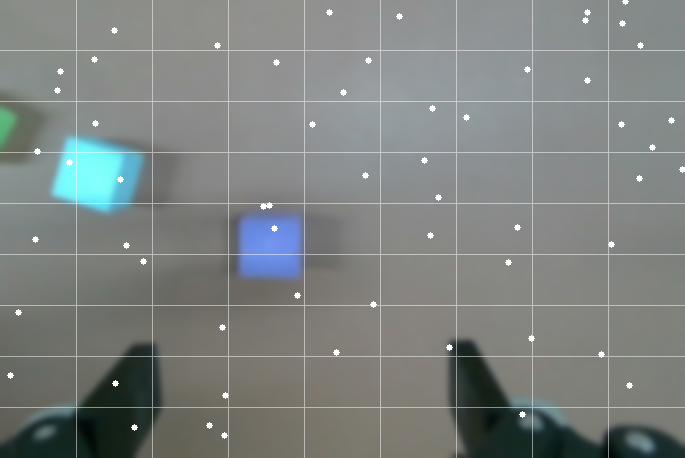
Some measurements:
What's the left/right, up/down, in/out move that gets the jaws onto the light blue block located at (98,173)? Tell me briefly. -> It's 22.2 cm left, 1.6 cm up and 32.7 cm forward.
